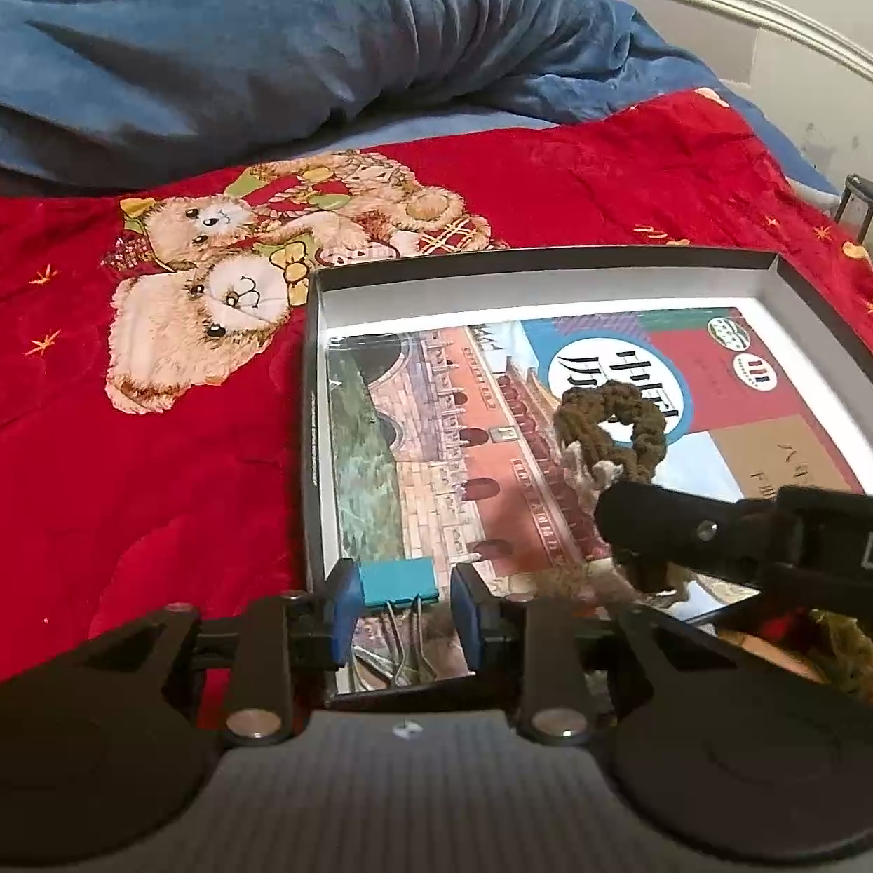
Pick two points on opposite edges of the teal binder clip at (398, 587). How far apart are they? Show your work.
Actual size ≈ 1.6 cm
Edge pixels: (396, 559), (400, 605)
Apparent size = sqrt((400 - 396)^2 + (605 - 559)^2) = 46 px
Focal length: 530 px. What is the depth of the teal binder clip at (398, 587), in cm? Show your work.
Depth = focal length * actual size / apparent size = 530 * 1.6 / 46 = 18.4 cm
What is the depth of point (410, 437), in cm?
23.1
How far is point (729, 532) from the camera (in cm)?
9.5
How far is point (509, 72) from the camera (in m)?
0.591
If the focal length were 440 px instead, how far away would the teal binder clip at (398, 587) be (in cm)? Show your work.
Depth = focal length * actual size / apparent size = 440 * 1.6 / 46 = 15.3 cm
